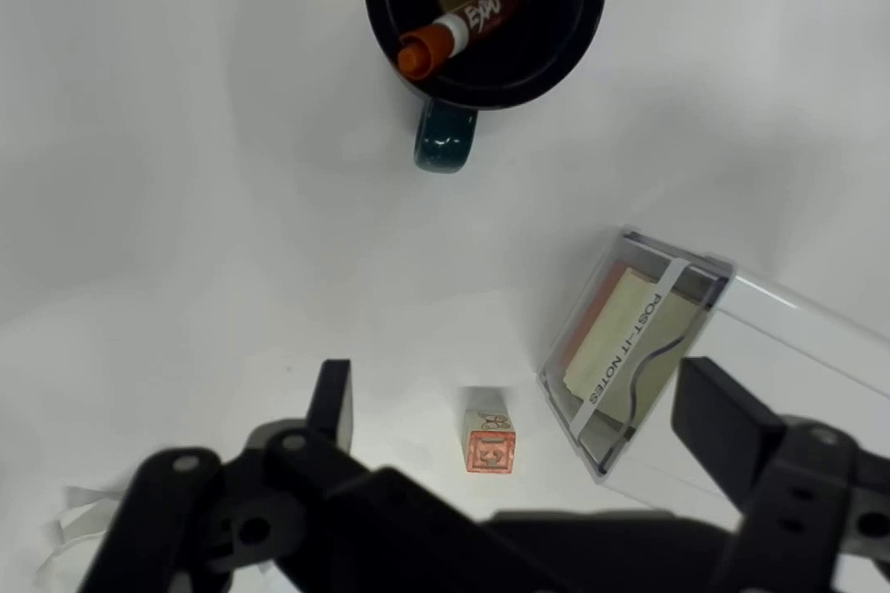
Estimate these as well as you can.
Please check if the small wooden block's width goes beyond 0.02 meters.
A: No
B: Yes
B
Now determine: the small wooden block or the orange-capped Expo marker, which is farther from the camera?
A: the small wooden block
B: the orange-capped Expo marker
A
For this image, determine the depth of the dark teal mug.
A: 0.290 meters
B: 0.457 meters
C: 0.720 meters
A
